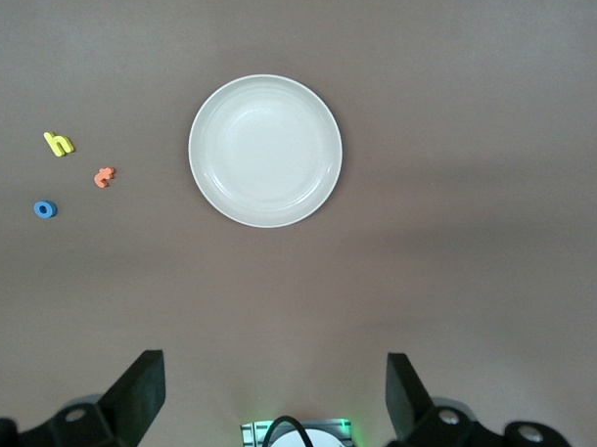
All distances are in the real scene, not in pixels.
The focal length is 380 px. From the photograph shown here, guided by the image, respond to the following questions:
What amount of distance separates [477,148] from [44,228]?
0.62 m

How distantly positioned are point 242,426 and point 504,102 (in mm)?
671

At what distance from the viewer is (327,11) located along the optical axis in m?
0.46

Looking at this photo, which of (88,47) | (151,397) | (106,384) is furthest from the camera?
(106,384)

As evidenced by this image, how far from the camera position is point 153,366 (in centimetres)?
13.7

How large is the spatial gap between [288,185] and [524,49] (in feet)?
1.14

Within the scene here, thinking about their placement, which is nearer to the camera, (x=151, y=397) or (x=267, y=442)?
(x=151, y=397)

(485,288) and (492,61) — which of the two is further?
(485,288)

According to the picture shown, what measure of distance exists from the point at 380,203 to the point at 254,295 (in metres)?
0.24

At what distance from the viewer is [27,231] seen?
552 millimetres

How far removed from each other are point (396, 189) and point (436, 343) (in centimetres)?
27.6

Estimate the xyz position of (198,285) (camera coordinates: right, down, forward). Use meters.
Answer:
(-0.153, 0.095, 0.582)

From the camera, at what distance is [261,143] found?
1.659 ft

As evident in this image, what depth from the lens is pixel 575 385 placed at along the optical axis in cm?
64.7

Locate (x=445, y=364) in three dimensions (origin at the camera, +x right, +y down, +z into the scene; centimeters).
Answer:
(24.8, 23.8, 63.1)

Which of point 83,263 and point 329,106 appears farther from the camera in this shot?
point 83,263

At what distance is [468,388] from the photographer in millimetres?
649

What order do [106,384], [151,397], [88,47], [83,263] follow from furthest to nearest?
1. [106,384]
2. [83,263]
3. [88,47]
4. [151,397]

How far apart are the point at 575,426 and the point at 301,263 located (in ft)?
1.97

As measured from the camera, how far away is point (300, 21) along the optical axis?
0.46 meters

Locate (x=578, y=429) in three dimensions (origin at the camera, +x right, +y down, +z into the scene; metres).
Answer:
(0.513, 0.378, 0.680)

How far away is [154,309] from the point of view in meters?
0.60

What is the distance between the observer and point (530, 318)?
602 mm
